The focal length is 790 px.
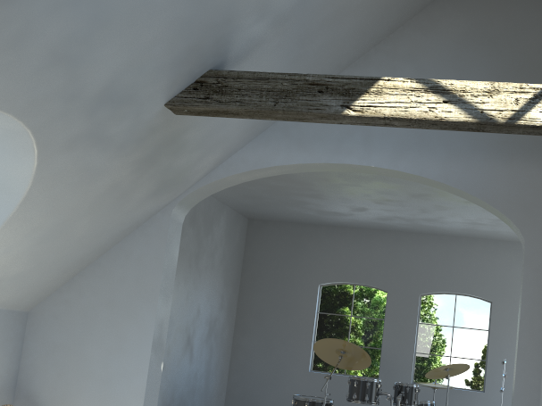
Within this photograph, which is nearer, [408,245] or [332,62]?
[332,62]

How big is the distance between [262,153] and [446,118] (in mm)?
1876

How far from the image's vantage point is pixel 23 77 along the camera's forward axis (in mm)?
3794

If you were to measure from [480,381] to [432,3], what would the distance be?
599cm

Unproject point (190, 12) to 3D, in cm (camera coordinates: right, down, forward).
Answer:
(-41, -97, 413)

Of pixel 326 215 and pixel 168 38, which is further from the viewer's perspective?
pixel 326 215

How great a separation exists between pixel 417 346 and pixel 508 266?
5.29 ft

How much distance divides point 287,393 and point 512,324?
3126 millimetres

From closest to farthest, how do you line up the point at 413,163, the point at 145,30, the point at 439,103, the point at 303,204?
the point at 145,30 → the point at 439,103 → the point at 413,163 → the point at 303,204

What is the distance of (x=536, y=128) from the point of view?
4.22 m

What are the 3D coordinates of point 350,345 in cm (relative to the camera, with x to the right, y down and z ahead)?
(80, 144, 792)

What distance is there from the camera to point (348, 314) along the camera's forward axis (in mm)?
10738

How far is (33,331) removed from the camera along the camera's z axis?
6.05 metres

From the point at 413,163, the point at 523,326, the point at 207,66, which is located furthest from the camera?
the point at 413,163

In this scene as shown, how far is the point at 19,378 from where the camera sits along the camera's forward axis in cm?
601

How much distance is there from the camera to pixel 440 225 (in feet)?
32.0

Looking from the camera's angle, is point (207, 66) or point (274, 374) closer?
point (207, 66)

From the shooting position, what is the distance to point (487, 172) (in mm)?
5425

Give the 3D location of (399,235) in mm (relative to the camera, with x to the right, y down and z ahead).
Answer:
(1750, 437, 10669)

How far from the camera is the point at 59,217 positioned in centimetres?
514

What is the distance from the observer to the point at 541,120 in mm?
4163

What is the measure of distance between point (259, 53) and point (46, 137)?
4.54ft

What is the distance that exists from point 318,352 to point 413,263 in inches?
111
